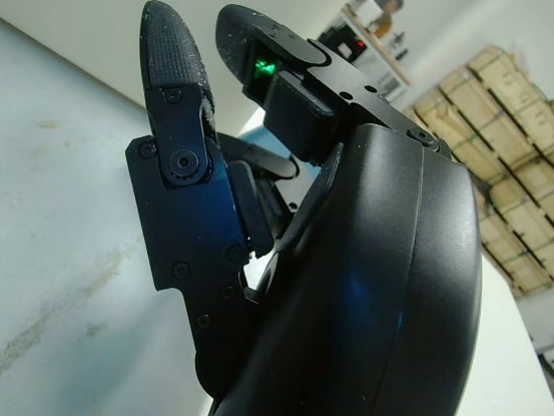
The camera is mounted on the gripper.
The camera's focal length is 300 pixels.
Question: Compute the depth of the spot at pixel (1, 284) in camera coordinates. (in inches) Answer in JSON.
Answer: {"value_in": 3.5}

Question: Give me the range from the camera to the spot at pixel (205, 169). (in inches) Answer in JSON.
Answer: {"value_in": 2.8}

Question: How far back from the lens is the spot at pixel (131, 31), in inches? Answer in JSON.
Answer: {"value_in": 5.8}

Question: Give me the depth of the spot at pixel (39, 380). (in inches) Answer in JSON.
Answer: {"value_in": 3.3}

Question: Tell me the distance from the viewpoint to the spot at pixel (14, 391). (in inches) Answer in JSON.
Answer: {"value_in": 3.1}

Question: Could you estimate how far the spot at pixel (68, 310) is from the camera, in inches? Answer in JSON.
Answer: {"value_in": 3.8}

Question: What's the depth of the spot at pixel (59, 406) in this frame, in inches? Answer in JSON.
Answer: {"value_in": 3.3}

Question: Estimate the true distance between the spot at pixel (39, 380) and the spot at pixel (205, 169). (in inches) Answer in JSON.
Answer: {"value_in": 3.1}

